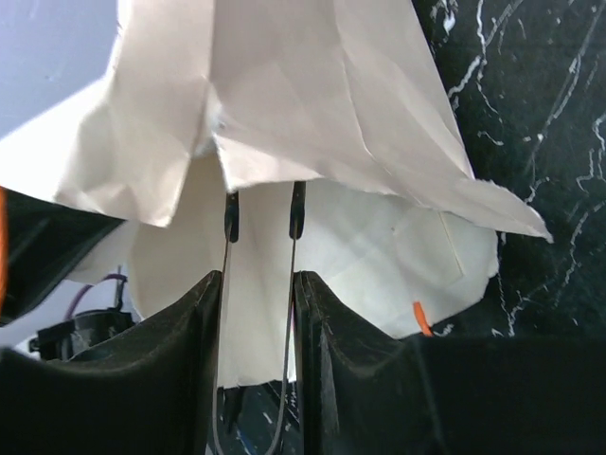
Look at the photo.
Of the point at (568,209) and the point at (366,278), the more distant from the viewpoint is the point at (366,278).
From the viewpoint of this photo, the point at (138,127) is 0.095 meters away.
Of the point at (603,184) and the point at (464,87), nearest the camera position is the point at (603,184).
